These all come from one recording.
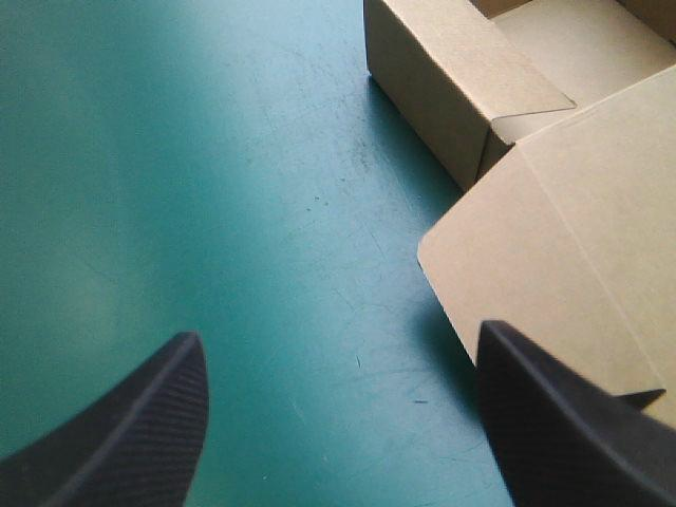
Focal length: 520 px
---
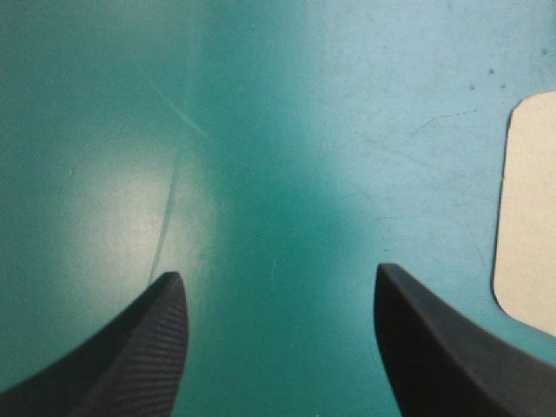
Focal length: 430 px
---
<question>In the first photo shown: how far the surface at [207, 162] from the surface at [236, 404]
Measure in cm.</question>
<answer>Just about 22.5 cm.</answer>
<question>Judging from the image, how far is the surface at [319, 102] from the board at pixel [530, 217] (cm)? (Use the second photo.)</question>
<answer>About 13.4 cm.</answer>
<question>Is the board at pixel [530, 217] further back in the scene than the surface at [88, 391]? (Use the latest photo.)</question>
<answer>Yes</answer>
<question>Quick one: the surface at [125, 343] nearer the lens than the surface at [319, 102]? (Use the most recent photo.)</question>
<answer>Yes</answer>
